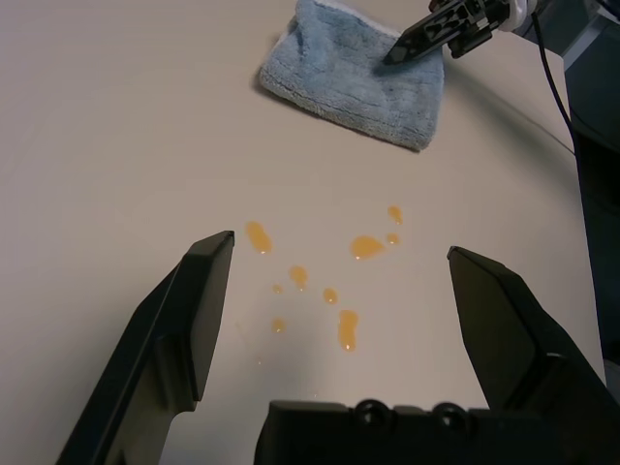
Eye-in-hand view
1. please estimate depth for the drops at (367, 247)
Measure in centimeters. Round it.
About 26 centimeters
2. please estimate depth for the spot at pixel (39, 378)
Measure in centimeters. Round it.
About 17 centimeters
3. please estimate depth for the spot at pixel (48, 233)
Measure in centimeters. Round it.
About 21 centimeters
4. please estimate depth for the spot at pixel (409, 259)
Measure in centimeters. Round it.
About 27 centimeters
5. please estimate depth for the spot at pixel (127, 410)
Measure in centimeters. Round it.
About 6 centimeters
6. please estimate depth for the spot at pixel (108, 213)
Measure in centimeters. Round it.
About 22 centimeters
